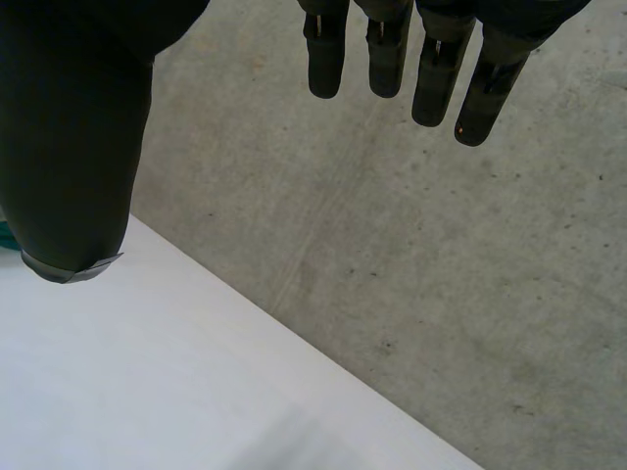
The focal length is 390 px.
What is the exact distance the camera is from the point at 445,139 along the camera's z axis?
23.66 inches

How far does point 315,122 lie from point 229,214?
0.244 meters

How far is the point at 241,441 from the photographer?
0.395 metres

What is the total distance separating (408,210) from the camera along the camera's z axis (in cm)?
62.3

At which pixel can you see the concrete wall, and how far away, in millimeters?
(410,273), 620 millimeters

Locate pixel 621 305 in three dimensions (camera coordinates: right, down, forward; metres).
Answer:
(0.415, 0.099, 0.509)

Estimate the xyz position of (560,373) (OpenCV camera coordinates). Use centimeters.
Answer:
(35.2, 19.9, 53.6)

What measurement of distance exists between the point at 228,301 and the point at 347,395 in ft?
0.847

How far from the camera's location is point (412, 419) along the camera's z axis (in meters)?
0.608

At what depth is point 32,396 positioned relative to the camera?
33.1 cm

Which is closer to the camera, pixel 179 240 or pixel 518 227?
pixel 518 227

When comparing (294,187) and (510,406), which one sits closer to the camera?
(510,406)

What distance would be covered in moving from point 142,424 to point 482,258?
49.1 centimetres

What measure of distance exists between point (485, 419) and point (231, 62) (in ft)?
2.521

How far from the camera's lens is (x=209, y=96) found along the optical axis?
0.781m

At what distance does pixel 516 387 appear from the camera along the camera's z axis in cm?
55.7

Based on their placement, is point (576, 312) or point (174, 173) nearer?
point (576, 312)

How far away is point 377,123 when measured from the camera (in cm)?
64.4
